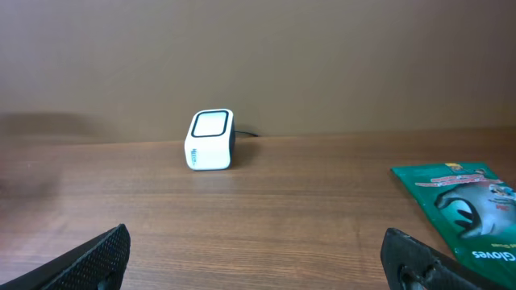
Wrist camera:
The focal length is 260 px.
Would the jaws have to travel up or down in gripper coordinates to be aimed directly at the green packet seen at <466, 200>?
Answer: down
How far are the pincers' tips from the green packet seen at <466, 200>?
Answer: about 379 mm
